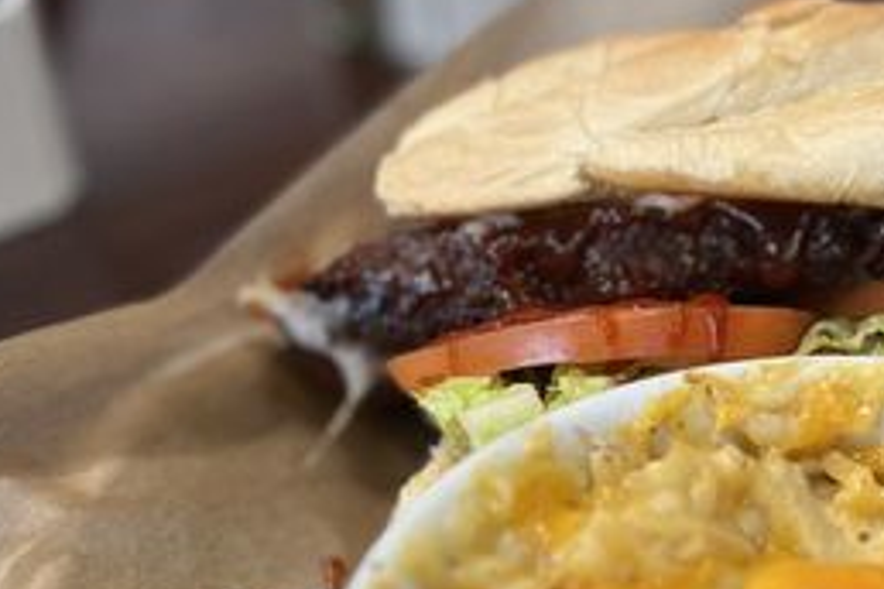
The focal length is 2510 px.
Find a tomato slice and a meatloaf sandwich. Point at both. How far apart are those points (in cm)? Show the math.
Tomato slice: at (608, 340), depth ~ 37.5 cm
Meatloaf sandwich: at (827, 224), depth ~ 37.9 cm
Offset across the image ~ 3.8 cm
Depth offset = 37.9 - 37.5 = 0.4 cm
Distance = sqrt(offset across the image**2 + depth offset**2) = sqrt(3.8**2 + 0.4**2) = 3.8 cm
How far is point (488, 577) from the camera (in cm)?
31.4
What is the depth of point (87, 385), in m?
0.390
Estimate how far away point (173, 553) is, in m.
0.375
